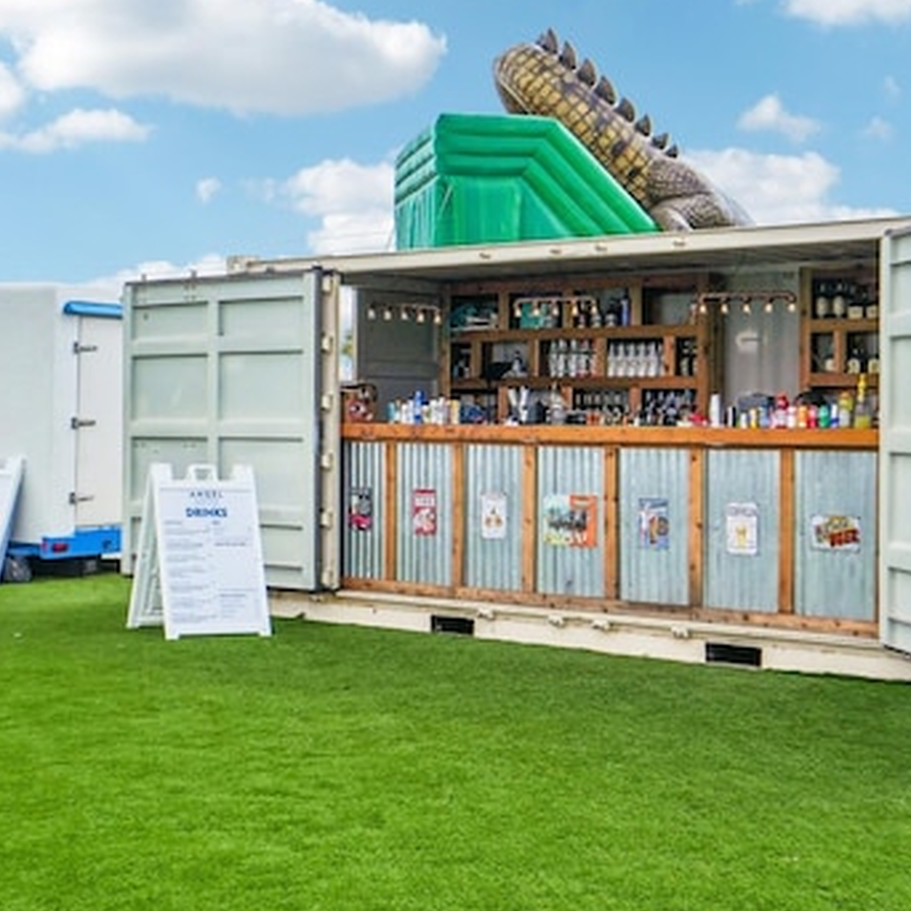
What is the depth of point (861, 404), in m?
9.312
